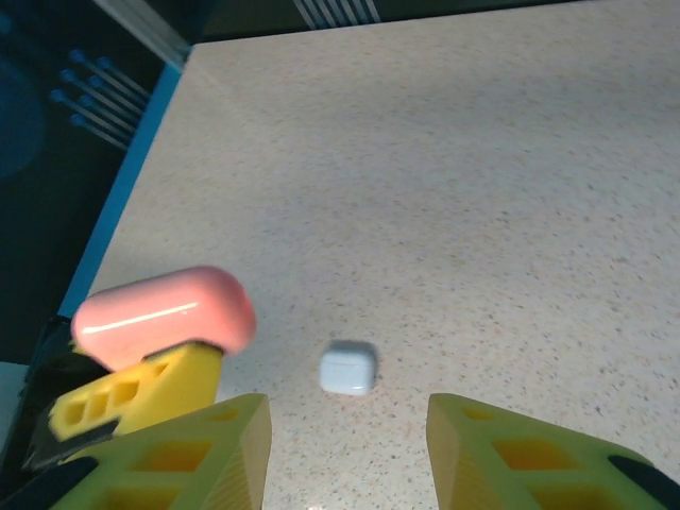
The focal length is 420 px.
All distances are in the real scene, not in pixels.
* **est. distance pixel <186, 88> to pixel <113, 390>:** 0.702 m
* **measured depth of pixel <186, 88>:** 0.728 m
* **3D dist pixel <363, 247> to pixel <498, 238>:** 0.145 m
* **pixel <295, 217> camera range:** 0.532 m
* **depth to pixel <568, 253>:** 0.379 m
* **line length pixel <22, 135> to pixel <568, 253>:** 0.758 m
* **closer to viewer pixel <22, 135> vs pixel <363, 247>:** Pixel <363, 247>
* **deeper of pixel <498, 238> and pixel <113, 390>:** Pixel <498, 238>
